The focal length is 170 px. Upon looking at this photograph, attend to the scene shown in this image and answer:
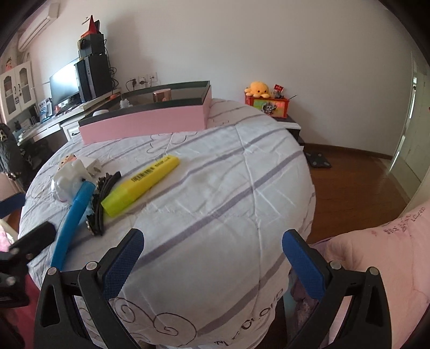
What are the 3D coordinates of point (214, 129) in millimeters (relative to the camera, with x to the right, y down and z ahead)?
(5, -92, 270)

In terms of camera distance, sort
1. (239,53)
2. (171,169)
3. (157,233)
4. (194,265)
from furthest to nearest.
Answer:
(239,53) > (171,169) > (157,233) > (194,265)

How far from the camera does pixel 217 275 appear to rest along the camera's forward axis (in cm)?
10.2

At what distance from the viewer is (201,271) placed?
0.10 metres

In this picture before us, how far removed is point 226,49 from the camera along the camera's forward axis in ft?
3.23

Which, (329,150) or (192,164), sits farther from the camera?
(329,150)

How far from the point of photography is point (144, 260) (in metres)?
0.11

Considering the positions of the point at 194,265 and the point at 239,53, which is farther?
the point at 239,53

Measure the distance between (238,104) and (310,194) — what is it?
30.9 centimetres

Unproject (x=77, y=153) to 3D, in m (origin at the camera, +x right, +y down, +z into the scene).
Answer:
(-0.280, -0.063, 0.256)

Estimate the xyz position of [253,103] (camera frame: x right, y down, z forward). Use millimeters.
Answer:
(311, -599, 1103)

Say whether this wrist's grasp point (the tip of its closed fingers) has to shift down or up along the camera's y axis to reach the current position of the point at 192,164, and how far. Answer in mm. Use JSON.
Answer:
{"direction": "up", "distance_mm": 60}

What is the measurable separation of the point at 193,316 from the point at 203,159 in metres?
0.17

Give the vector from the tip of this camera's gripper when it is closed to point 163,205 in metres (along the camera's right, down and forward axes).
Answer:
(-0.046, -0.016, 0.020)

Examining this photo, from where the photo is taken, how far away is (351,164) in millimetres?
1383

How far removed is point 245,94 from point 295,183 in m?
1.20

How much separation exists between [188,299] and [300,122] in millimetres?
1711

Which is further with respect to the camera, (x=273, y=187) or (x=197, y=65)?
(x=197, y=65)

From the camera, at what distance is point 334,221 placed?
0.91 metres

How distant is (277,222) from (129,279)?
12.7cm

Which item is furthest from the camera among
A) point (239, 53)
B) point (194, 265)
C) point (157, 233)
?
point (239, 53)

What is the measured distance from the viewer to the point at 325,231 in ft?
2.85

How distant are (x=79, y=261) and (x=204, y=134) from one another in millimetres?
241

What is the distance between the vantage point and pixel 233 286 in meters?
0.10

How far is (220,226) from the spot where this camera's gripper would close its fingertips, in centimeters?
0.6

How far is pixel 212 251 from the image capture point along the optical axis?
0.11m

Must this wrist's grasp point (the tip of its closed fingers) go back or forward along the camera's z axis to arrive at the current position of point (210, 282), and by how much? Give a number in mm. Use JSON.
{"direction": "back", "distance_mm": 31}
